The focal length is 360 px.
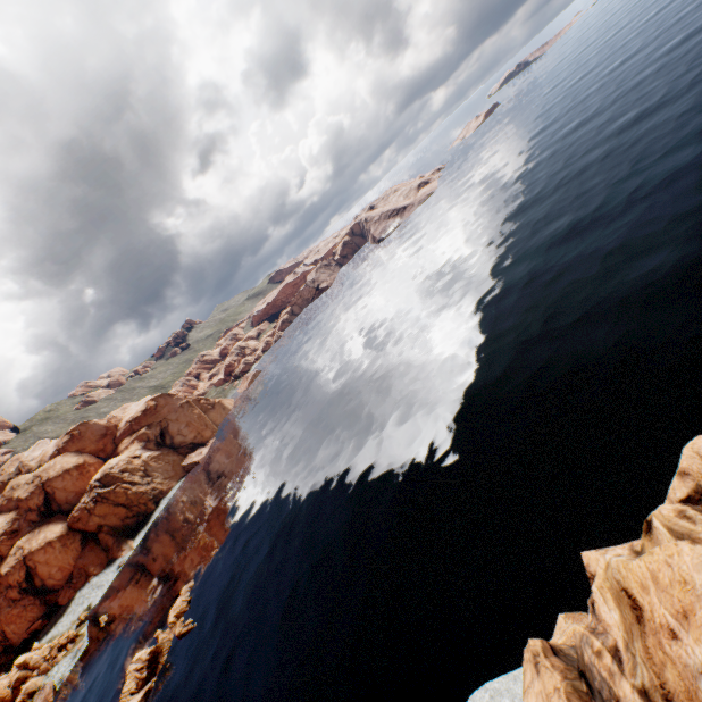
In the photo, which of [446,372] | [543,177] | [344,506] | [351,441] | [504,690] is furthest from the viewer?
[543,177]

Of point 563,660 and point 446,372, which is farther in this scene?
point 446,372

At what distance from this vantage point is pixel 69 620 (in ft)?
237

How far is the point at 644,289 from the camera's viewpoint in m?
31.0

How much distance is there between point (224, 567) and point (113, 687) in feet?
63.2

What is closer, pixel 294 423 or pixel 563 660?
pixel 563 660

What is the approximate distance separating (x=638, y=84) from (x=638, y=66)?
42.3 feet

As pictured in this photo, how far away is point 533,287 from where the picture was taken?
142 ft

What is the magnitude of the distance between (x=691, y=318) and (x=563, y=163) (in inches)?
2036

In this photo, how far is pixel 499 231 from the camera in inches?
2500

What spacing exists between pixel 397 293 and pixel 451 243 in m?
15.4

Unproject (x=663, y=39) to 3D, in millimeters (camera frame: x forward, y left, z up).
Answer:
(75682, -64097, 63786)

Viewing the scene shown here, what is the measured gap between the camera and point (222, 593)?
42.7 metres

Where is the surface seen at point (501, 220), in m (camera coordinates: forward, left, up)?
(66.17, -27.21, 23.45)

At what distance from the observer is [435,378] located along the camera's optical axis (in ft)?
144

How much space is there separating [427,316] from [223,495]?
4799 cm

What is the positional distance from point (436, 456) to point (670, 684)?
28.1m

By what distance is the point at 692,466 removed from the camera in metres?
10.8

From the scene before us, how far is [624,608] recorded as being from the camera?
8.07 m

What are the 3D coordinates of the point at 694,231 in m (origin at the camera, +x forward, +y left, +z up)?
(31.84, -29.80, 10.36)

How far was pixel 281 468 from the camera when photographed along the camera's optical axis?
184ft

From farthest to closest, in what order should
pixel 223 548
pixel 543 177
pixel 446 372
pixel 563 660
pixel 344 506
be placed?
pixel 543 177 > pixel 223 548 > pixel 446 372 > pixel 344 506 > pixel 563 660

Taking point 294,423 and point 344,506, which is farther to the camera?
point 294,423
